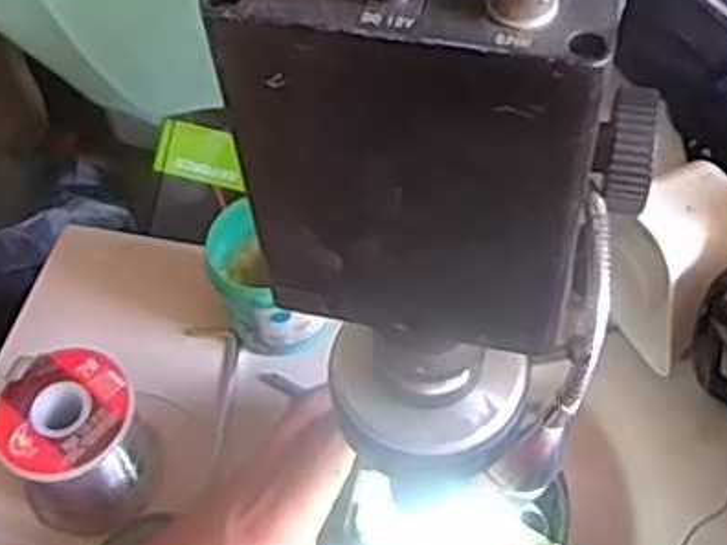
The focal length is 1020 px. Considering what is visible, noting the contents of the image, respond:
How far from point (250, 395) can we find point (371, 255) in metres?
0.351

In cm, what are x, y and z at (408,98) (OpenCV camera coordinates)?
(0.8, -2.9, 16.5)

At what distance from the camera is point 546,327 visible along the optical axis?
0.216 m

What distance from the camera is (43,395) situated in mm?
480

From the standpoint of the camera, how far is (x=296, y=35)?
0.517ft

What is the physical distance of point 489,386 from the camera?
0.950 feet

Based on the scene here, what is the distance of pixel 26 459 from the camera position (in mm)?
460

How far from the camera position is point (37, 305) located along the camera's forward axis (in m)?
0.586

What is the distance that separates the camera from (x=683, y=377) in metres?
0.515

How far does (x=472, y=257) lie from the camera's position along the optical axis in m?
0.201

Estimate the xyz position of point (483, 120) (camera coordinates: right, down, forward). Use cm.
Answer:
(2.0, -2.5, 16.5)

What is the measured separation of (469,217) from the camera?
18.9 cm

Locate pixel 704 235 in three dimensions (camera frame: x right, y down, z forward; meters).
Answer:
(0.158, -0.018, 0.470)

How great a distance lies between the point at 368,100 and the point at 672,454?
0.390 metres
